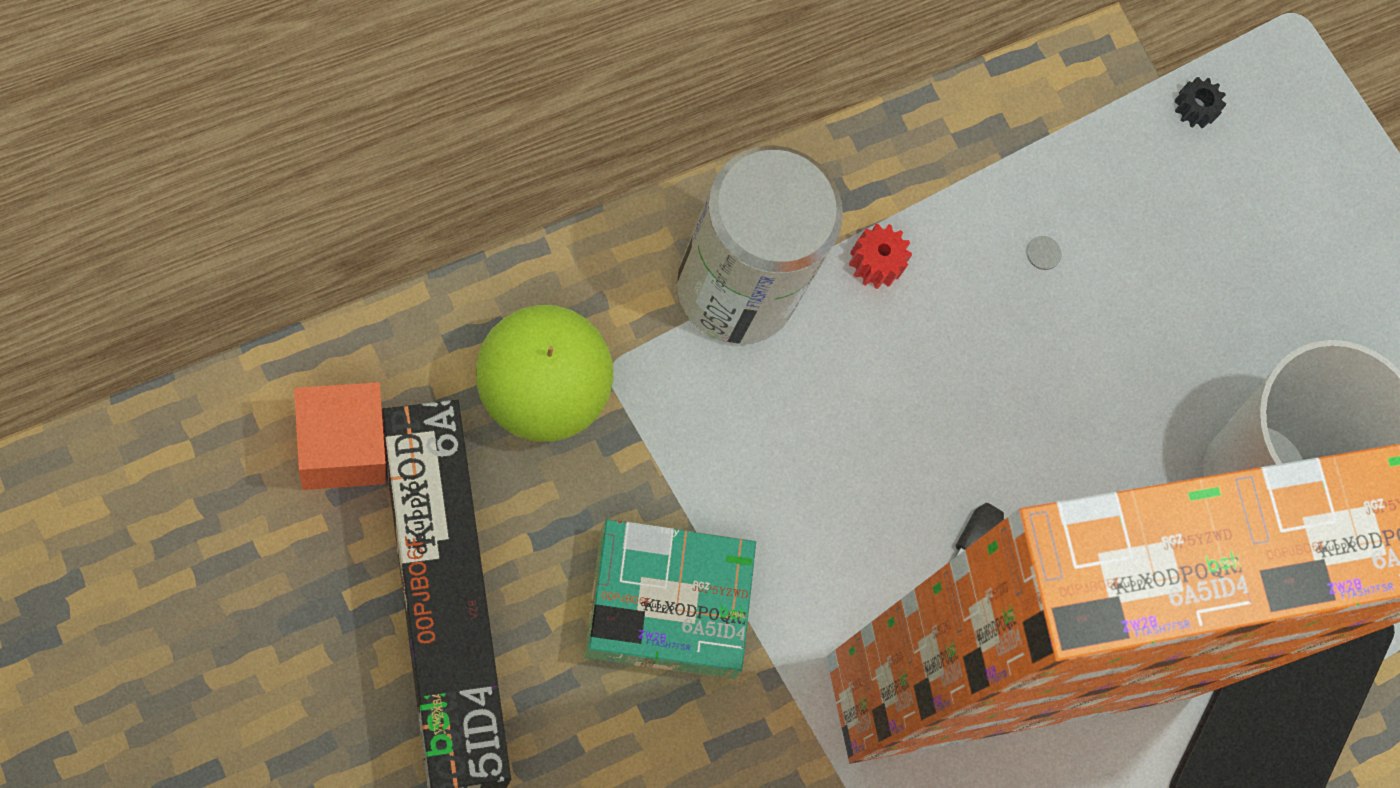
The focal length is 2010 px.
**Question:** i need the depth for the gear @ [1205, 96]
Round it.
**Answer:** 46 in

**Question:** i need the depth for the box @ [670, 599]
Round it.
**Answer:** 40 in

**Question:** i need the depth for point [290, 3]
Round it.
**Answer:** 76 in

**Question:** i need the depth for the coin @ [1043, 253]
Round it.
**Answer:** 44 in

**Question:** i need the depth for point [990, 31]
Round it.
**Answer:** 80 in

